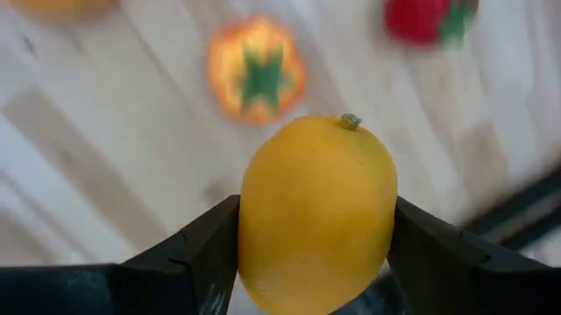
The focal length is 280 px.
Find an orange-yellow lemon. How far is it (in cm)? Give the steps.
Location: (317, 214)
Opposite edges: (239, 215), (394, 215)
Span in pixels = 394 - 239 = 155 px
Physical span: about 5.0 cm
Depth = focal length * physical span / span in pixels = 280 * 5.0 / 155 = 9.0 cm
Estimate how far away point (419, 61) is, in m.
0.280
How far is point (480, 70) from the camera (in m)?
0.294
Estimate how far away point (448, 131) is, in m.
0.310
